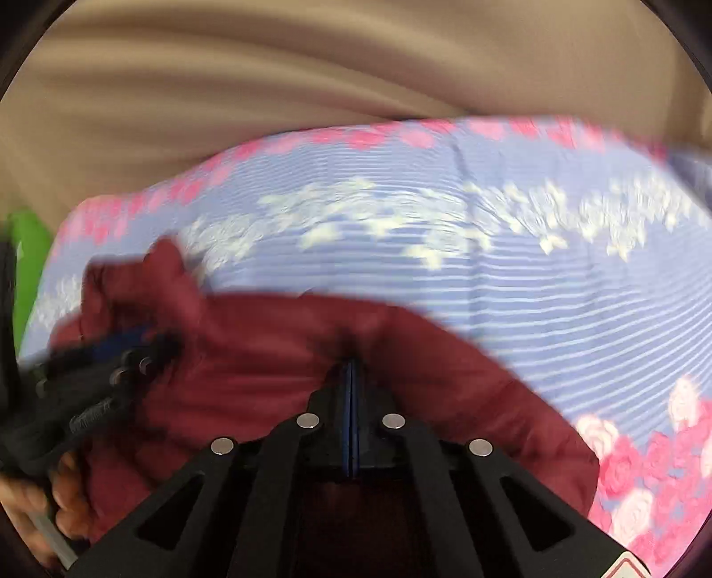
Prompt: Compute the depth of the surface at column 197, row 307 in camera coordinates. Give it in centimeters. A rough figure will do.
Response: About 14 centimeters

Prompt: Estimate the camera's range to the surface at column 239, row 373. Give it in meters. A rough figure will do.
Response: About 0.12 meters

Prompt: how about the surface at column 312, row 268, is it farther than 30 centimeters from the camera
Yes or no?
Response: No

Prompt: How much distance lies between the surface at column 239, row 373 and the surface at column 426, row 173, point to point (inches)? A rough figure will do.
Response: About 8 inches

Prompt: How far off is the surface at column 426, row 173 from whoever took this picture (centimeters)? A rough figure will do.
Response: About 20 centimeters

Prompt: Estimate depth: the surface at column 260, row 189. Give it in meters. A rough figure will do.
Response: About 0.23 meters

